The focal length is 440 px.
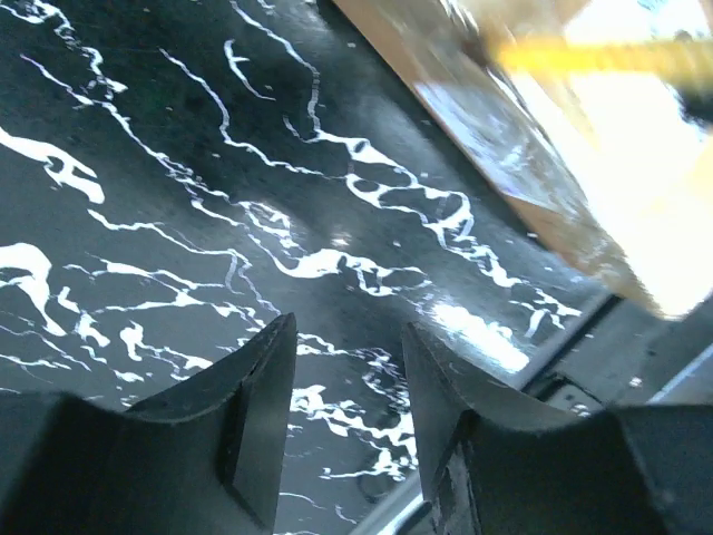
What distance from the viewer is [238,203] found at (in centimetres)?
20.6

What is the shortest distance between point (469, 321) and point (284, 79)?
180mm

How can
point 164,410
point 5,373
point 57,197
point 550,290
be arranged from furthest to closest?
point 550,290 > point 5,373 > point 57,197 > point 164,410

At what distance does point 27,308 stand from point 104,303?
3.3 centimetres

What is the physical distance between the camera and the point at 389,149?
0.697 feet

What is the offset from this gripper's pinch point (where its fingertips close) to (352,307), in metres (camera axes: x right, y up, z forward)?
(-0.001, -0.001, 0.101)

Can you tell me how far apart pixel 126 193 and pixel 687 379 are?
0.445 m

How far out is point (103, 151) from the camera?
0.181m

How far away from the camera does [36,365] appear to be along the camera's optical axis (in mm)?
217

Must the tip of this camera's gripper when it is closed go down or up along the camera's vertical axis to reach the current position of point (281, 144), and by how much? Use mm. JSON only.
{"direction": "up", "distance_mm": 77}

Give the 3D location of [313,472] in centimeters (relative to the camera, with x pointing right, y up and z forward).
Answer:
(-3.2, -14.2, 30.7)

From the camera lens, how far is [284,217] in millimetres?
215

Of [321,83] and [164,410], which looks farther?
[321,83]

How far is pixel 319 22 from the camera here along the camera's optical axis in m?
0.180

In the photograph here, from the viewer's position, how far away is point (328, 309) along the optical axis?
0.810ft

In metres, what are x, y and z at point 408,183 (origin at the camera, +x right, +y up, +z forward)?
(0.026, 0.045, 0.223)

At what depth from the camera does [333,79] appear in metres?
0.191

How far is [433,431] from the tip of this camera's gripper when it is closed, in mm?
55

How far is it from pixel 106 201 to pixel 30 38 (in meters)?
0.064

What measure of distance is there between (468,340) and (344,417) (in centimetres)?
9.7

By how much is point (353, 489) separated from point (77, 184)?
10.83 inches

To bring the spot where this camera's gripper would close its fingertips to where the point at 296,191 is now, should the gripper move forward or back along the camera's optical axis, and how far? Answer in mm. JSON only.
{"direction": "forward", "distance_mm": 61}

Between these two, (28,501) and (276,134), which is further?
(276,134)

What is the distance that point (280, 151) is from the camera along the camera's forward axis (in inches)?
7.85

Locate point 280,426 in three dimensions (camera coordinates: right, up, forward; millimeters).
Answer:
(-21, -42, 119)

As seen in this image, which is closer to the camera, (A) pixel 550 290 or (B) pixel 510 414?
(B) pixel 510 414

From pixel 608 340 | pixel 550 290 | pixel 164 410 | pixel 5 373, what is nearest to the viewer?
pixel 164 410
